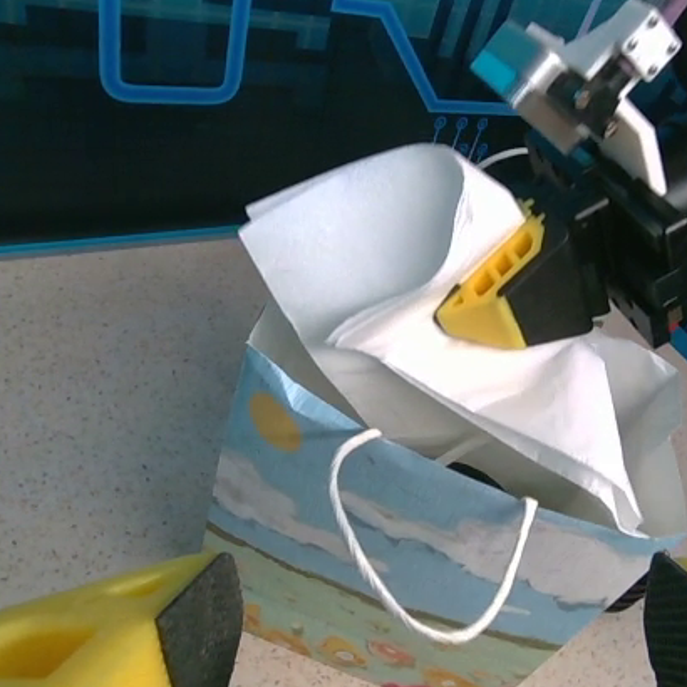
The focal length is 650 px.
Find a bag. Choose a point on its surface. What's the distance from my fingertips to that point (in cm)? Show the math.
Where the fingertips would meet: pixel (442, 588), depth ≈ 9.3 cm
Bag: pixel (431, 583), depth ≈ 32.8 cm
Ahead = object depth − fingertip depth = 32.8 − 9.3 = 23.5 cm
Right of the fingertips ≈ -0.3 cm
Down from the fingertips ≈ 8.4 cm
Total distance = √(ahead² + right² + down²) = √(23.5² + (-0.3)² + 8.4²) = 25.0 cm
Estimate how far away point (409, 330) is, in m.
0.285
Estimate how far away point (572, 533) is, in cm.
27.9
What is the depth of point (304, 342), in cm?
27.2
